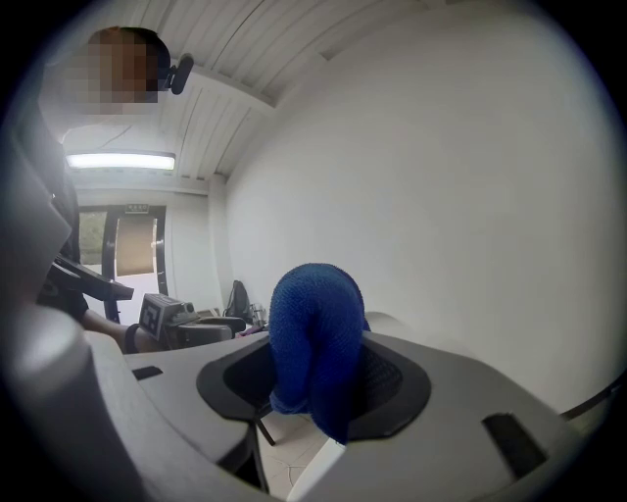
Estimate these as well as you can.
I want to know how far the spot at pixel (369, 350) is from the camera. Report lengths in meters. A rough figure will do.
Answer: ~0.07 metres
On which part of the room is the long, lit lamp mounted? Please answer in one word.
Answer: Ceiling
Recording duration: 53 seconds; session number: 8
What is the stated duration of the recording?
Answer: The stated duration of the recording is 53 seconds.
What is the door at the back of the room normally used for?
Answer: It is normally used for entering and leaving the room.
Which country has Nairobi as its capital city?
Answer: Kenya
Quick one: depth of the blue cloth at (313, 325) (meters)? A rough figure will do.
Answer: ~0.07 metres
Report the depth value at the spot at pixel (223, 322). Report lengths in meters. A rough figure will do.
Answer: ~0.25 metres
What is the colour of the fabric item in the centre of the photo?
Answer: The fabric item is blue.
